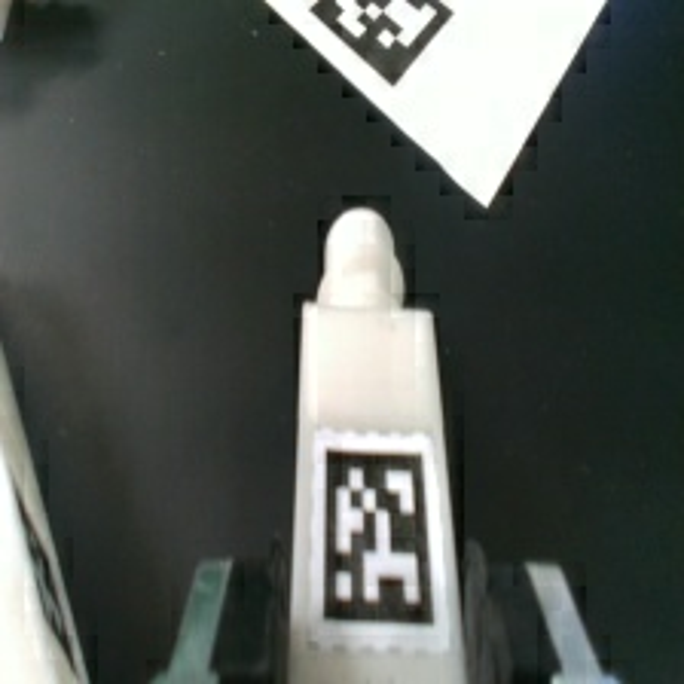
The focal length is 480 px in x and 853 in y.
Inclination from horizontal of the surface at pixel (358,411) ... 14°
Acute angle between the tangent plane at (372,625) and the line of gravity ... 60°
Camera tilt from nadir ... 40°
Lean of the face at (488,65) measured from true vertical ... 90°
